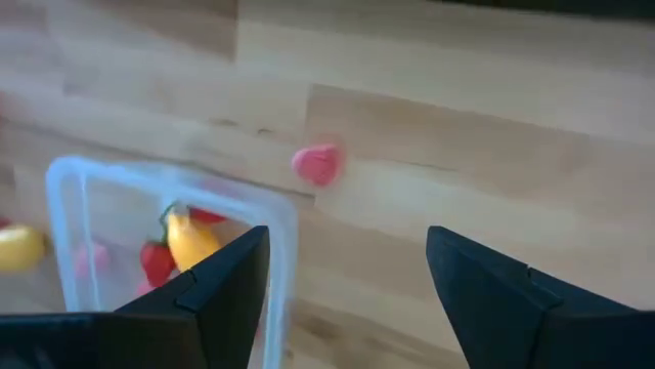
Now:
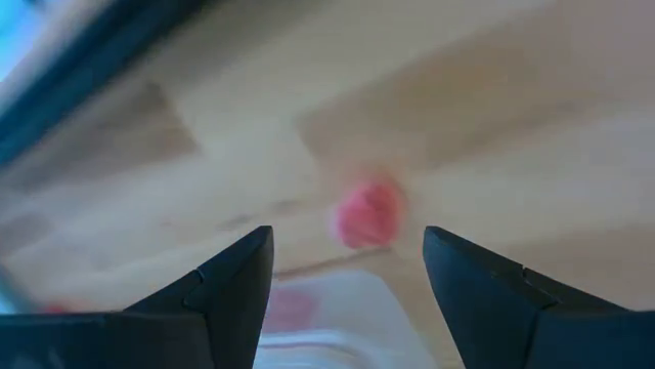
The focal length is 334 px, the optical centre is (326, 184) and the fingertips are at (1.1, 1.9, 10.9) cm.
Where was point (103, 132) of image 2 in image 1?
out of view
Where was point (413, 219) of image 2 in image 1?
[342, 183]
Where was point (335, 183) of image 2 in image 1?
[309, 136]
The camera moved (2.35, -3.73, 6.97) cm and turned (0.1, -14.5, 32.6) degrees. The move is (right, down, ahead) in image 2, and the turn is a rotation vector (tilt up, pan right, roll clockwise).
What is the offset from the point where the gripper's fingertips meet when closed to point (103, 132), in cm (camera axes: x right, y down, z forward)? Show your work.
Match in image 1: out of view, so can't triangulate
Estimated depth ≈ 19.4 cm
Right of the camera ≈ -13.1 cm
Down from the camera ≈ -3.1 cm
From the fingertips = (right, down, depth) - fingertips = (-13.1, -3.1, 19.4) - (1.1, 1.9, 10.9) = (-14.2, -5.0, 8.5) cm
Between the fingers? no
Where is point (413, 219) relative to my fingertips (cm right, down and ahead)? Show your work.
Match in image 1: (342, 183)
Lens distortion: small
Without the rotation = (342, 183) rotated by (-0.1, 14.5, -32.6) degrees = (422, 150)
Parallax in y = 150 - 219 = -69 px
Pixels from centre = 150 - 184 = -34 px
Depth = (focal length · move down - pixels from centre · move ahead) / parallax = (334 · (-3.73) - (-34) · 6.97) / (-69) = (-1245.82 - (-236.98)) / (-69) = -1008.84 / (-69) = 14.6 cm
Right of the camera = (x - centre x) · depth / focal length = (413 - 326) · 14.6 / 334 = 3.8 cm
Down from the camera = (y - centre y) · depth / focal length = (219 - 184) · 14.6 / 334 = 1.5 cm
From the fingertips = (right, down, depth) - fingertips = (3.8, 1.5, 14.6) - (1.1, 1.9, 10.9) = (2.7, -0.4, 3.7) cm
Between the fingers? no
